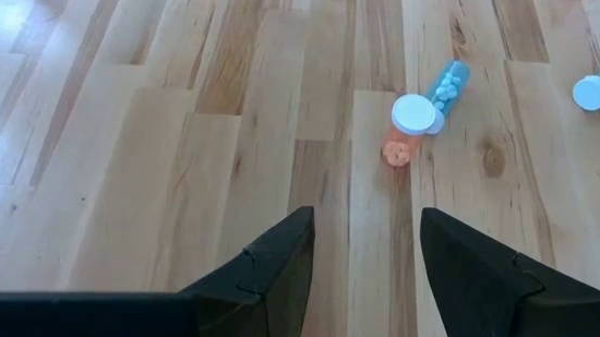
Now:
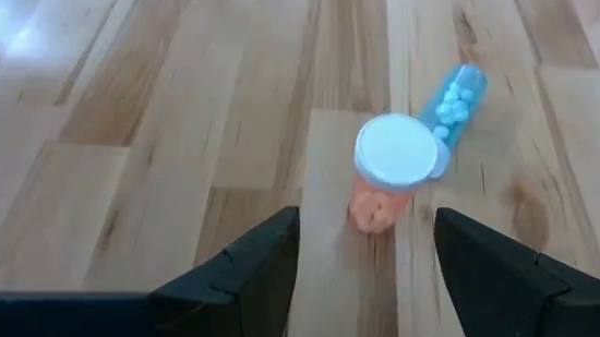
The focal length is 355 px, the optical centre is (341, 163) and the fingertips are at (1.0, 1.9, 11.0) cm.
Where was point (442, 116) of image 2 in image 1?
[440, 95]
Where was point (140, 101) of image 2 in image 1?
[241, 86]
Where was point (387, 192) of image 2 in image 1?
[405, 142]
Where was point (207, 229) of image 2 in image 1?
[296, 167]
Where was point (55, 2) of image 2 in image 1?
[171, 16]
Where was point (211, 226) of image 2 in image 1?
[298, 165]
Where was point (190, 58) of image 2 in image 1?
[270, 56]
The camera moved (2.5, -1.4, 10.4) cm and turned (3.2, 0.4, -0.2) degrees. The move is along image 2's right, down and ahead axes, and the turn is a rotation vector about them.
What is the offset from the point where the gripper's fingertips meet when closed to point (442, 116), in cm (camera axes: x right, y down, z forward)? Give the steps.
Match in image 1: (440, 95)
Lens distortion: small
With the camera's turn undone = (440, 95) rotated by (-3.2, -0.4, 0.2) degrees = (437, 116)
Parallax in x = 437 − 442 = -5 px, too small to triangulate
Estimated depth ≈ 18.2 cm
Right of the camera = (x − centre x) × depth ÷ focal length = (442 − 341) × 18.2 ÷ 355 = 5.2 cm
Down from the camera = (y − centre y) × depth ÷ focal length = (116 − 163) × 18.2 ÷ 355 = -2.4 cm
From the fingertips = (right, down, depth) − fingertips = (5.2, -2.4, 18.2) − (1.0, 1.9, 11.0) = (4.2, -4.3, 7.2) cm
Between the fingers? no
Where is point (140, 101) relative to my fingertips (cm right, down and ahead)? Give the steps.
Match in image 1: (241, 86)
Lens distortion: small
With the camera's turn undone = (241, 86) rotated by (-3.2, -0.4, 0.2) degrees = (240, 106)
Parallax in x = 240 − 140 = 100 px
Pixels from centre = 240 − 341 = -101 px
Depth = (focal length × move right − pixels from centre × move ahead) ÷ parallax = (355 × 2.5 − (-101) × 10.4) ÷ 100 = (887.5 − (-1050.4)) ÷ 100 = 1937.9 ÷ 100 = 19.4 cm
Right of the camera = (x − centre x) × depth ÷ focal length = (140 − 341) × 19.4 ÷ 355 = -11.0 cm
Down from the camera = (y − centre y) × depth ÷ focal length = (101 − 163) × 19.4 ÷ 355 = -3.4 cm
From the fingertips = (right, down, depth) − fingertips = (-11.0, -3.4, 19.4) − (1.0, 1.9, 11.0) = (-12.0, -5.3, 8.4) cm
Between the fingers? no
